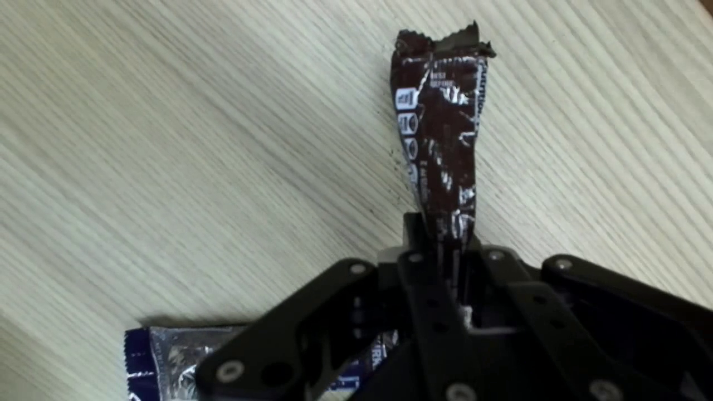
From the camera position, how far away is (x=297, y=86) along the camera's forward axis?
0.198 metres

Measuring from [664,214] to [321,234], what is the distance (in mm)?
177

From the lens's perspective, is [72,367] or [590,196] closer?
[590,196]

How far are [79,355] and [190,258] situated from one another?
89mm

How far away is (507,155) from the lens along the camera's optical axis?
0.667 feet

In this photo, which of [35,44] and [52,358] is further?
[52,358]

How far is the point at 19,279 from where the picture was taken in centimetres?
22.0

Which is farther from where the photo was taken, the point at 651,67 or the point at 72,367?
the point at 72,367

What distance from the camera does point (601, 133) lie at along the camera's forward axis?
7.90 inches

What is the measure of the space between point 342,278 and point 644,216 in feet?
0.582

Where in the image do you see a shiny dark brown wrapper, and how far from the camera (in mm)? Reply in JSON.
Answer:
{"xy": [442, 134], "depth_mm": 131}

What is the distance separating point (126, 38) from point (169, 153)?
5.7 cm

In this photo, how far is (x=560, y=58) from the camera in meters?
0.194

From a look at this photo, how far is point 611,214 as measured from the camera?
0.209 meters

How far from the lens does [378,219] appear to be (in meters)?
0.211

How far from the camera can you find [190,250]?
21.6 cm

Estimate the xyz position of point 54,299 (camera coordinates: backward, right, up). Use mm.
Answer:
(-222, -167, -57)

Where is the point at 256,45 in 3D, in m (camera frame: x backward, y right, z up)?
(-0.194, -0.050, 0.072)
